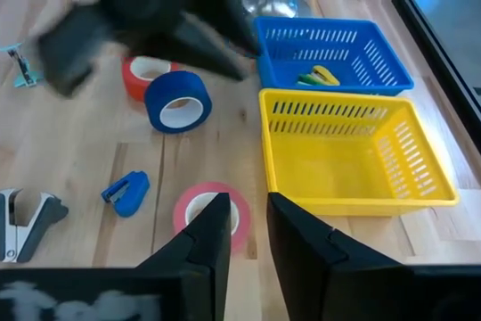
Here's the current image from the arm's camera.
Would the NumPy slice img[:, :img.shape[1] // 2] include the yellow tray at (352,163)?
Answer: No
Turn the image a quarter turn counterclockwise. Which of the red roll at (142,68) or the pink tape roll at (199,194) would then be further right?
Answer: The pink tape roll
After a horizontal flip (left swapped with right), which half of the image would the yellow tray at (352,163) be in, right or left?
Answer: Left
